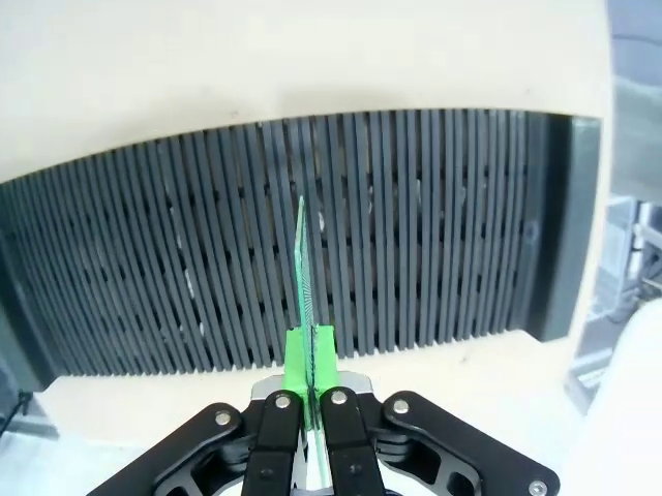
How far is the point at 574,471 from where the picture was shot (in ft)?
1.56

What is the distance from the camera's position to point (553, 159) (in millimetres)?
222

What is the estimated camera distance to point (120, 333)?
9.94 inches

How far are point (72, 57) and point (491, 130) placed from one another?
29.1 cm

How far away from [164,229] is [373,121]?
147 mm

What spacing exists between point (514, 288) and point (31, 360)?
1.321ft

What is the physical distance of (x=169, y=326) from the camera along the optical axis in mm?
255

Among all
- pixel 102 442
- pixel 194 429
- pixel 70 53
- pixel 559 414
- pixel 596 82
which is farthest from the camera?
pixel 559 414

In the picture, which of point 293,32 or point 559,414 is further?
point 559,414

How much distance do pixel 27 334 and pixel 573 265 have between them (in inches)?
17.12

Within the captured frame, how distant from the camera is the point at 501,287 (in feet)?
0.88

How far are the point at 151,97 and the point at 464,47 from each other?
211mm

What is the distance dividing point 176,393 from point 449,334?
9.27 inches

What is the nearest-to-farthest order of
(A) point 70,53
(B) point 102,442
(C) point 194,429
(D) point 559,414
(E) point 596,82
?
(C) point 194,429, (A) point 70,53, (E) point 596,82, (B) point 102,442, (D) point 559,414

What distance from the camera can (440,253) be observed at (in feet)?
0.83

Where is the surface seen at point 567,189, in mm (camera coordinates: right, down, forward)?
(159, -46, 219)

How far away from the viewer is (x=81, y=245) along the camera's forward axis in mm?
221

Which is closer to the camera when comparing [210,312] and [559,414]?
[210,312]

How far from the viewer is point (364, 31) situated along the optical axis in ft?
0.68

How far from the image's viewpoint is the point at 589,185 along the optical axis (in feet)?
0.71

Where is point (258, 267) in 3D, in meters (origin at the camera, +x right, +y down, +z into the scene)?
(-0.050, 0.006, 0.240)

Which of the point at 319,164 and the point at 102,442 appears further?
the point at 102,442

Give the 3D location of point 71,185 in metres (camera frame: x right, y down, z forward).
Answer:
(-0.177, -0.049, 0.206)
